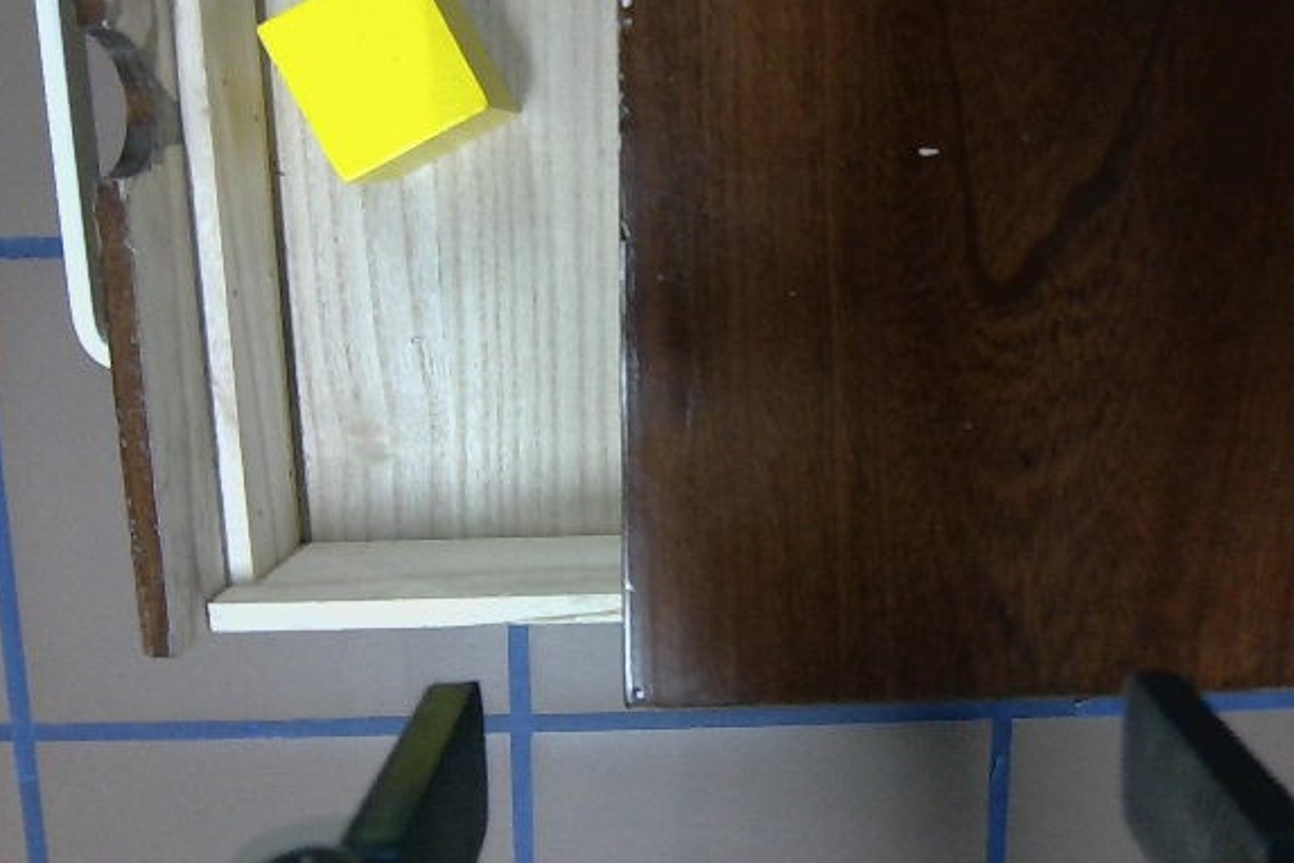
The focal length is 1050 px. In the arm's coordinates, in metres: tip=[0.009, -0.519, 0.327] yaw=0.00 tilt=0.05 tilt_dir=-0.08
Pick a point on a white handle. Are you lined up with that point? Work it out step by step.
White handle: at (64, 50)
Going straight down, the gripper lands at: (743, 486)
Error right in the image ≈ -0.199 m
Error up in the image ≈ 0.125 m
Image right, in the arm's axes = (cos(yaw), sin(yaw)) = (cos(0.00), sin(0.00)) = (1.000, 0.000)
Image up, in the arm's axes = (-sin(yaw), cos(yaw)) = (0.000, 1.000)
Move = error right · image right + error up · image up = -0.199 · (1.000, 0.000) + 0.125 · (0.000, 1.000) = (-0.199, 0.125) m
Target = tip + move = (0.009, -0.519) + (-0.199, 0.125) = (-0.190, -0.394) m
Length of the move = √((-0.199)² + 0.125²) = 0.235 m
Lined up (within 0.02 m)? 0.235 ≥ 0.02, so no
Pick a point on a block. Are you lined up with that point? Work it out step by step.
Block: at (385, 66)
Going straight down, the gripper lands at: (743, 486)
Error right in the image ≈ -0.098 m
Error up in the image ≈ 0.116 m
Image right, in the arm's axes = (cos(yaw), sin(yaw)) = (cos(0.00), sin(0.00)) = (1.000, 0.000)
Image up, in the arm's axes = (-sin(yaw), cos(yaw)) = (0.000, 1.000)
Move = error right · image right + error up · image up = -0.098 · (1.000, 0.000) + 0.116 · (0.000, 1.000) = (-0.098, 0.116) m
Target = tip + move = (0.009, -0.519) + (-0.098, 0.116) = (-0.089, -0.403) m
Length of the move = √((-0.098)² + 0.116²) = 0.152 m
Lined up (within 0.02 m)? 0.152 ≥ 0.02, so no
